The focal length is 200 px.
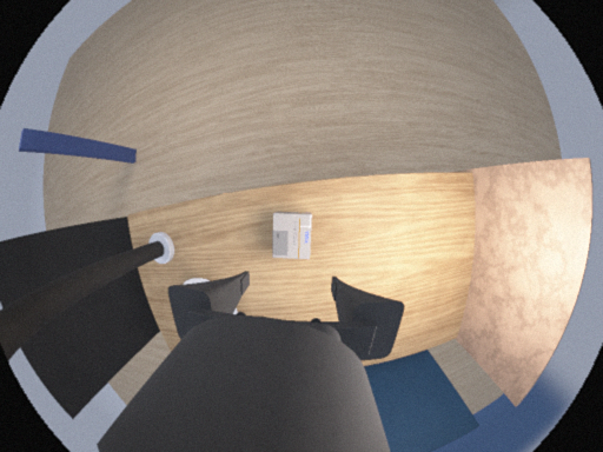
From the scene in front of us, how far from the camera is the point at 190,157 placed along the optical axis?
1260 mm

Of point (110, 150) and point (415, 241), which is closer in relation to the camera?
point (415, 241)

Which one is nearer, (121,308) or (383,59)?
(121,308)

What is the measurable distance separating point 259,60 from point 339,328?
171.1 cm

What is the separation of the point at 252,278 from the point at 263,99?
1.24m

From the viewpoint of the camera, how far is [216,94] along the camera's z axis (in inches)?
46.76

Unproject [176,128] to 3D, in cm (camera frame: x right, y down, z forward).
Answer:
(-98.0, -75.9, 123.0)

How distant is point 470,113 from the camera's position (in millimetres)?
1117

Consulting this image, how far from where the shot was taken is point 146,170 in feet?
4.20

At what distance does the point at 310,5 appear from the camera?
1023 millimetres

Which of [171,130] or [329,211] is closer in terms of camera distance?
[329,211]

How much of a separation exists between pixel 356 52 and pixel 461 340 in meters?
1.87

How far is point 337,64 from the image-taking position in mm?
1129

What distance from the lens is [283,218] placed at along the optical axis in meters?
0.41

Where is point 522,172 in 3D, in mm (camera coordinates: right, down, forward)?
(496, -120, 241)

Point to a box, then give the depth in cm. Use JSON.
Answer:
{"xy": [292, 234], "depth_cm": 40.9}

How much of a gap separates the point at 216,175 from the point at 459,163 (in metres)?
1.85

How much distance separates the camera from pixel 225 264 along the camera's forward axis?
0.48m
